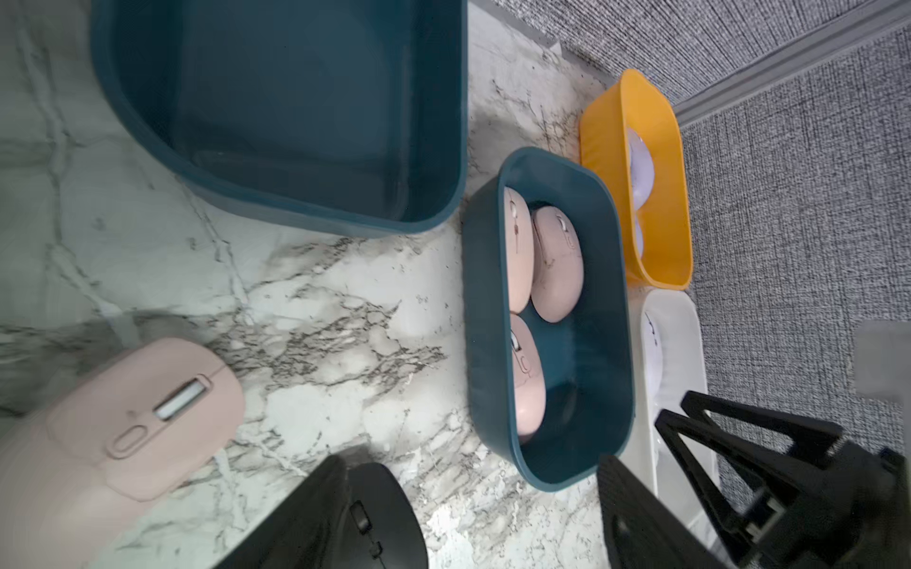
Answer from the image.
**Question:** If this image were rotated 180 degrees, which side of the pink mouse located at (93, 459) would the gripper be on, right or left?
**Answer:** Left

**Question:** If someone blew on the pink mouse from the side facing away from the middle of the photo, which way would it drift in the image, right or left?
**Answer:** Right

